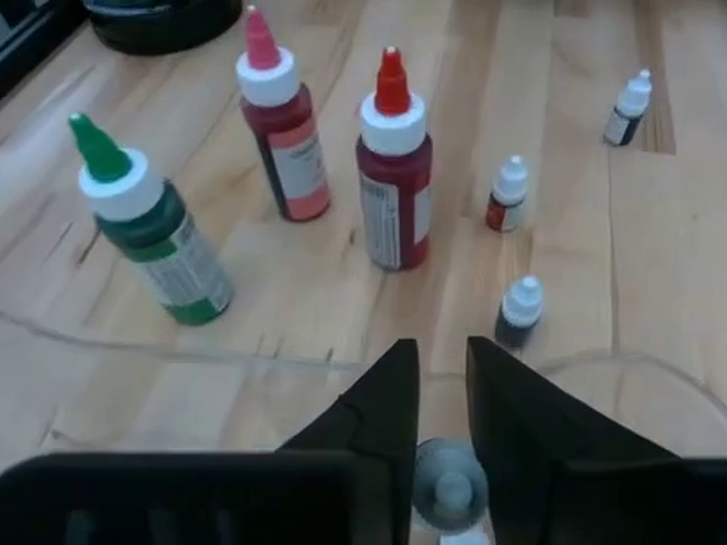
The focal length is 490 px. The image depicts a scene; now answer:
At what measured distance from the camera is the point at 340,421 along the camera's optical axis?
0.07 metres

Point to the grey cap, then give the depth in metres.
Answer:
[444,476], 0.088 metres

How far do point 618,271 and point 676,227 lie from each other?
0.169ft

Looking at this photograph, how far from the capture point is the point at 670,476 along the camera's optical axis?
0.121ft

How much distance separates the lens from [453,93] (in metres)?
0.36

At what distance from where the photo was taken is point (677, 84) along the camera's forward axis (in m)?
0.35

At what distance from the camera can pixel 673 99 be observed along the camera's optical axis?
0.34 m

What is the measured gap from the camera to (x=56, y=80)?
1.331 feet

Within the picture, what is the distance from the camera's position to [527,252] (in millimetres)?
274

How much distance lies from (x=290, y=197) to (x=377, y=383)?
8.46 inches

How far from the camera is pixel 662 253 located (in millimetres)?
265

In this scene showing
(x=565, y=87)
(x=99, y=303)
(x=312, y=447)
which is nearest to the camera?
(x=312, y=447)

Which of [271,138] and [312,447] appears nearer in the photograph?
[312,447]

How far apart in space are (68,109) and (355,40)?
22.6 cm

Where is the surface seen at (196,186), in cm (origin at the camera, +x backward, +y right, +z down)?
(-32.6, -10.7, -5.5)

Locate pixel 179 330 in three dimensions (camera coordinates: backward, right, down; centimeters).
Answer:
(-26.6, -9.6, 3.1)

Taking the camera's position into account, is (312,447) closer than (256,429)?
Yes

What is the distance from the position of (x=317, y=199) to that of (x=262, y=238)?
0.133 ft
